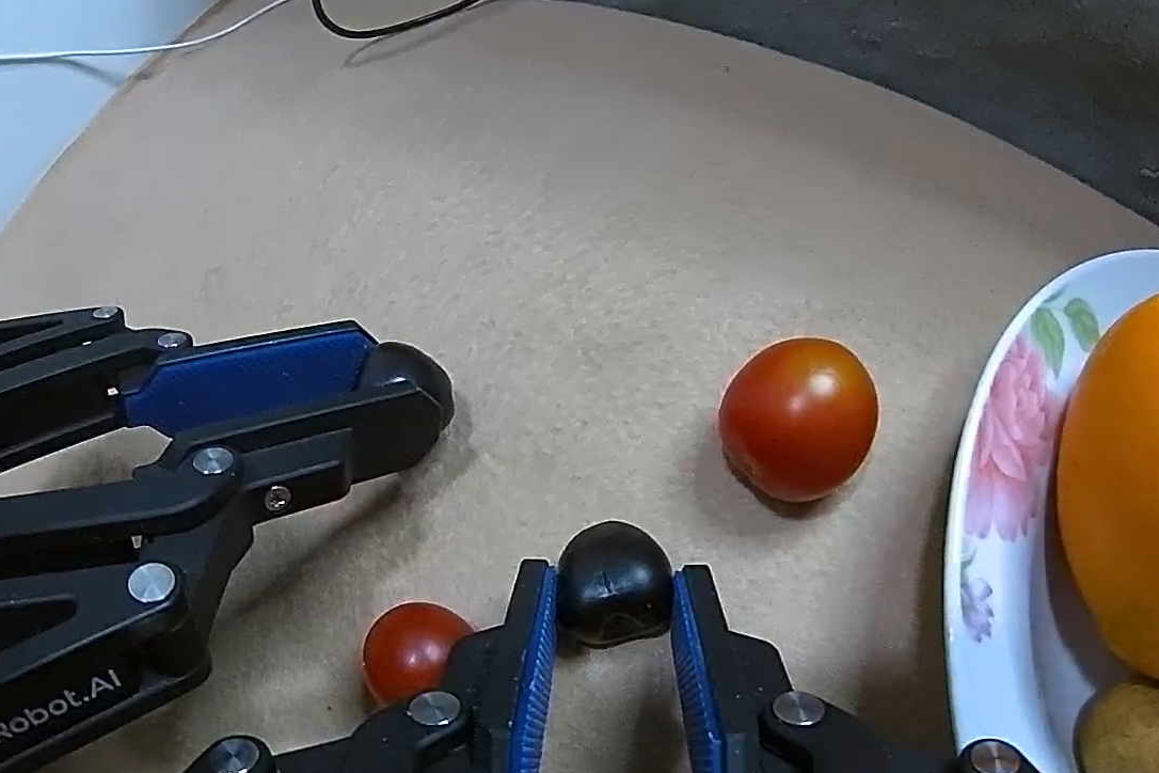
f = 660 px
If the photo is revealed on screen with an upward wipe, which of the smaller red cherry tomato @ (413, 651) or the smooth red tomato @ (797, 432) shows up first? the smaller red cherry tomato
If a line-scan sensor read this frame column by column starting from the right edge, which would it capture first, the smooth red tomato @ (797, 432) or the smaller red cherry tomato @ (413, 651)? the smooth red tomato
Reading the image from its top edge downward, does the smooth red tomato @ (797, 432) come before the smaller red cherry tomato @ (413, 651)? yes
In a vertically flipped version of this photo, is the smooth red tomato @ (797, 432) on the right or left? right
